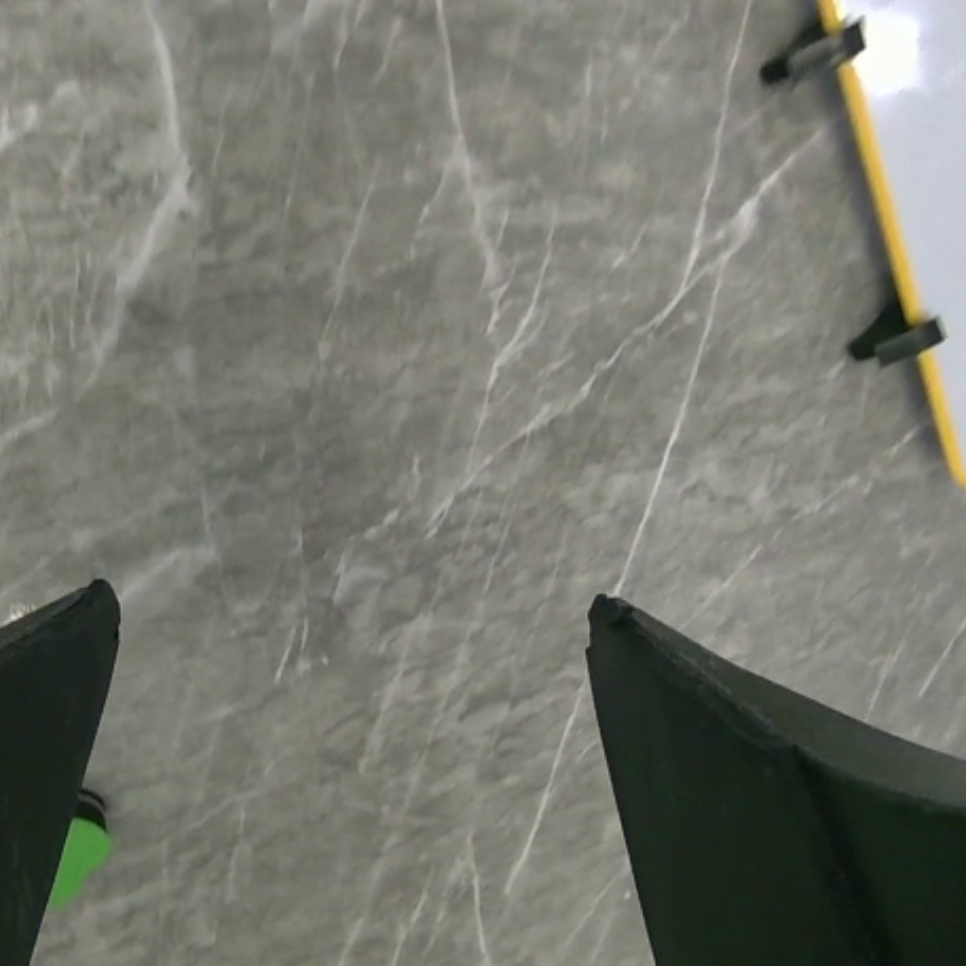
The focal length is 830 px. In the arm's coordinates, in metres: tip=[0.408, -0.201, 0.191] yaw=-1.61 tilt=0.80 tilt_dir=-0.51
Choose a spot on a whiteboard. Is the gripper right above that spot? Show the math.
Whiteboard: at (950, 85)
Going straight down, the gripper lands at: (166, 475)
Error right in the image: about 0.330 m
Error up in the image: about 0.164 m
Image right, in the arm's axes = (cos(yaw), sin(yaw)) = (cos(-1.61), sin(-1.61)) = (-0.039, -0.999)
Image up, in the arm's axes = (-sin(yaw), cos(yaw)) = (0.999, -0.039)
Move = error right * image right + error up * image up = 0.330 * (-0.039, -0.999) + 0.164 * (0.999, -0.039) = (0.151, -0.336) m
Goal = tip + move = (0.408, -0.201) + (0.151, -0.336) = (0.559, -0.537) m
Length of the move = sqrt(0.151^2 + (-0.336)^2) = 0.368 m
Lined up (within 0.02 m)? 0.368 >= 0.02, so no
